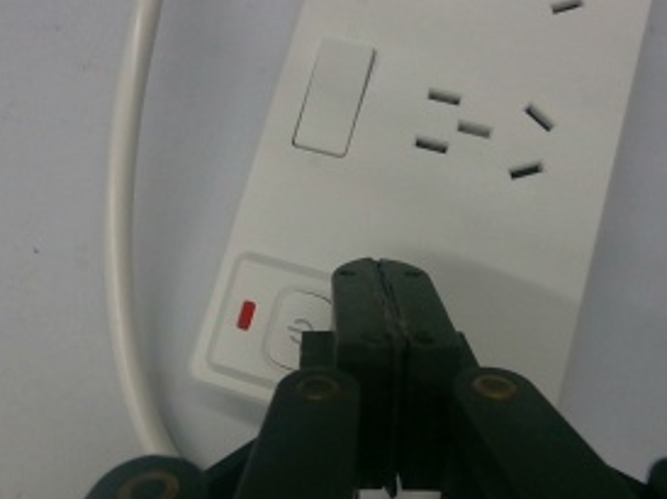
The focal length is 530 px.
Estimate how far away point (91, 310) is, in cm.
15.6
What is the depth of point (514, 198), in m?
0.124
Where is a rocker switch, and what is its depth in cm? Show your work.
Location: (334, 96)
Edges: (318, 152), (349, 42)
Apparent size = √((349 - 318)² + (152 - 42)²) = 114 px
True size ≈ 2.9 cm
Distance from the camera = focal length × true size / apparent size = 530 × 2.9 / 114 = 13.5 cm
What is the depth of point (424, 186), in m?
0.126
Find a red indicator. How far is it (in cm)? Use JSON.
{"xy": [247, 315], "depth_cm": 12.4}
